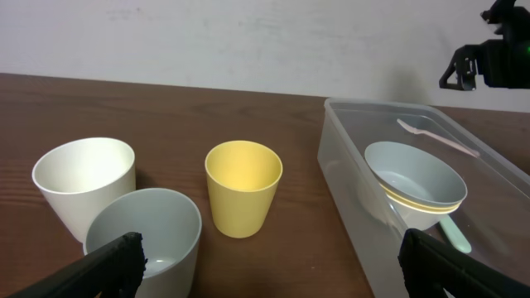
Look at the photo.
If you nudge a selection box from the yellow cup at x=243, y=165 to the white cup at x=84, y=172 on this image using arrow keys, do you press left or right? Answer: Left
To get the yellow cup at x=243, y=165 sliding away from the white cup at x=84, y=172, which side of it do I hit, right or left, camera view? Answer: Left
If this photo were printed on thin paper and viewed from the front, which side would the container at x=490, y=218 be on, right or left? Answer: Right
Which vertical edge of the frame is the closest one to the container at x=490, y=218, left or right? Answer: Right
